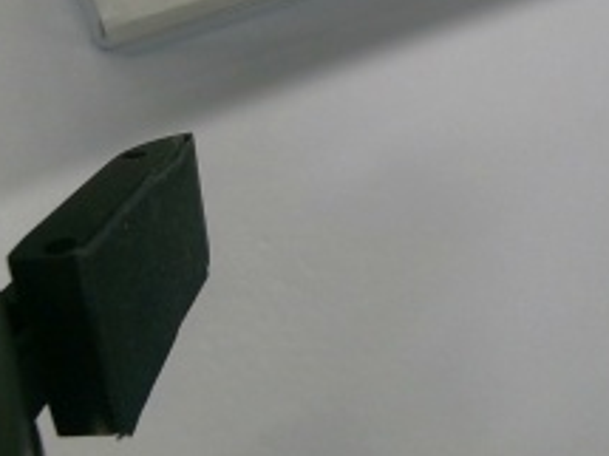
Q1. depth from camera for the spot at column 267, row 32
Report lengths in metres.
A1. Close to 0.252 m.

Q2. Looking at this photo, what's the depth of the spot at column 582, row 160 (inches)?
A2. Depth: 9.1 in.

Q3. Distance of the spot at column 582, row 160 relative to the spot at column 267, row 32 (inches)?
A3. Best guess: 5.4 in.

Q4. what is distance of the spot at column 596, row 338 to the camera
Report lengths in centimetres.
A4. Around 20.3 cm.

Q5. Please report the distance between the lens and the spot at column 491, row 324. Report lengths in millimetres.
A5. The depth is 205 mm.

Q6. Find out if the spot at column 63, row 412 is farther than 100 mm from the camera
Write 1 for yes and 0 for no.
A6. 0

